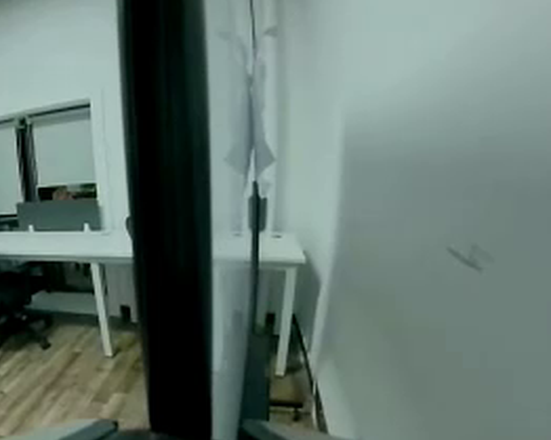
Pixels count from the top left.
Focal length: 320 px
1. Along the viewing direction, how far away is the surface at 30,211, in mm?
2459
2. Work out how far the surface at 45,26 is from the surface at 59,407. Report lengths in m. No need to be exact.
3.22
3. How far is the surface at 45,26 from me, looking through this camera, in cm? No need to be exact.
223
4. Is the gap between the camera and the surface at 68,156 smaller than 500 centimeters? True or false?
True
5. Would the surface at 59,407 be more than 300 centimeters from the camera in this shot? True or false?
False
